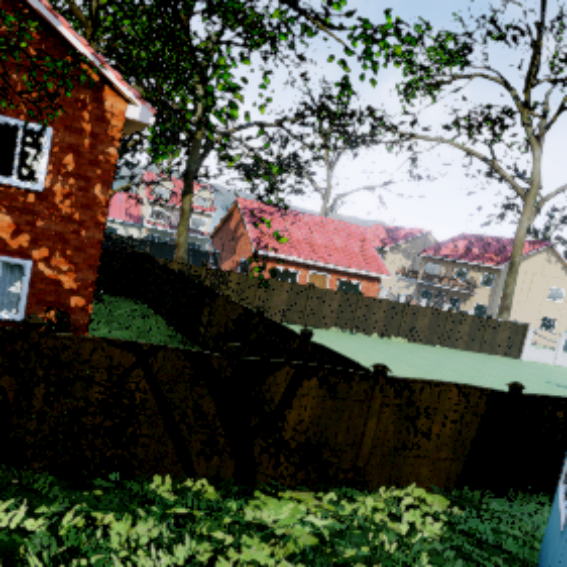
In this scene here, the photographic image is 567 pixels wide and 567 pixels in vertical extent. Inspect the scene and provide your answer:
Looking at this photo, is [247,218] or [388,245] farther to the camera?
[388,245]

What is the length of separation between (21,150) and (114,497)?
8.41 m

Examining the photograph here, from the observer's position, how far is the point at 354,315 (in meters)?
39.0

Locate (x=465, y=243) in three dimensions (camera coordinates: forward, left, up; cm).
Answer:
(7209, -1983, 413)

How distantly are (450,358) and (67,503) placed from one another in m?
30.7

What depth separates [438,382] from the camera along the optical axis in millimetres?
12855

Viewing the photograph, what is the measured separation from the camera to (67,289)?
1508 centimetres

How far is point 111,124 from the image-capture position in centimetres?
1502

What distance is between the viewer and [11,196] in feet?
47.1

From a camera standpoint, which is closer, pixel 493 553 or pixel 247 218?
pixel 493 553

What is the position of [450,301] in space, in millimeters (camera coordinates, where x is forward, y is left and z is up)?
(68226, -17431, -2172)

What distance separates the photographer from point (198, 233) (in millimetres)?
77102

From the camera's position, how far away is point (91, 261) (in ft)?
49.9

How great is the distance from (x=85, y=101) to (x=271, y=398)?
26.7ft

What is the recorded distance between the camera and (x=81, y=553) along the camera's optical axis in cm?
822

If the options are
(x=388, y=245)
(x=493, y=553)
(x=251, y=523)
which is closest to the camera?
(x=251, y=523)

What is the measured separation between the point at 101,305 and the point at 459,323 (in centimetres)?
2399

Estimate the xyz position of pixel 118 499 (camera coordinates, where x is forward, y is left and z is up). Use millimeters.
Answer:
(9725, 2579, -3377)

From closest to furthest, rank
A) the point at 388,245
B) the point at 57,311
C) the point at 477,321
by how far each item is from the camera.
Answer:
the point at 57,311 → the point at 477,321 → the point at 388,245

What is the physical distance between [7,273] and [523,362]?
36.6 metres

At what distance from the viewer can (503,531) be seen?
39.1 feet

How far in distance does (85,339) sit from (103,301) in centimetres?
2104
